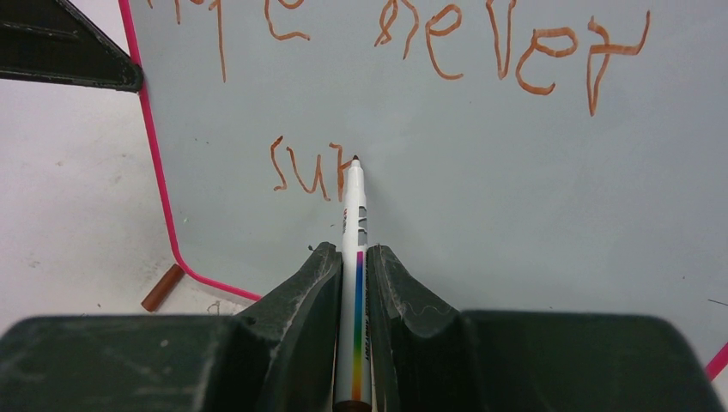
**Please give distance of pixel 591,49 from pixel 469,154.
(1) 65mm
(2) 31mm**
(1) 65mm

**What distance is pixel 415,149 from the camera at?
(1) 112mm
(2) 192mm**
(2) 192mm

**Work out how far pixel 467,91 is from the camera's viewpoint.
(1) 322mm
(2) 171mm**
(2) 171mm

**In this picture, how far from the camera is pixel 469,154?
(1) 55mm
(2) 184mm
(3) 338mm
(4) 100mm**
(2) 184mm

